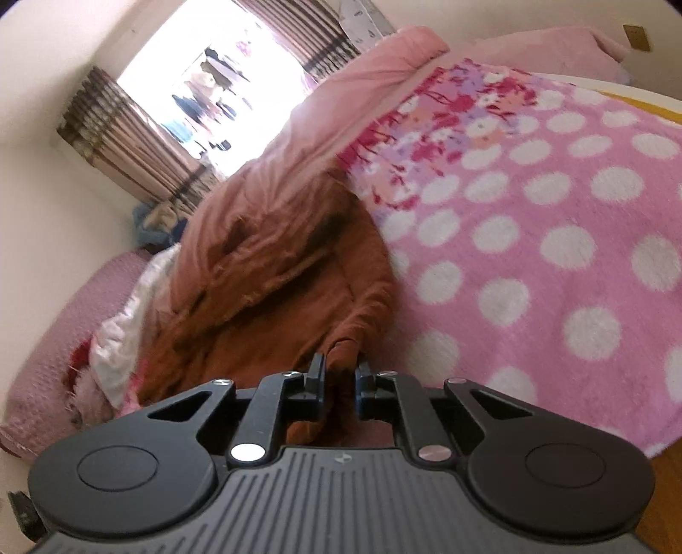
Tell me the distance between the camera and the spot at (488, 346). Answer in a sentence.
Answer: It's 0.16 m away.
So how far away from us is the spot at (275, 82) in this picture? Answer in a sentence.
Answer: Its depth is about 2.59 m.
how much behind the spot at (102, 276) is the spot at (102, 230)
Tell me briefly.
Answer: Close to 0.39 m.
Is the camera more than 0.3 m away from the spot at (394, 99)?
Answer: yep
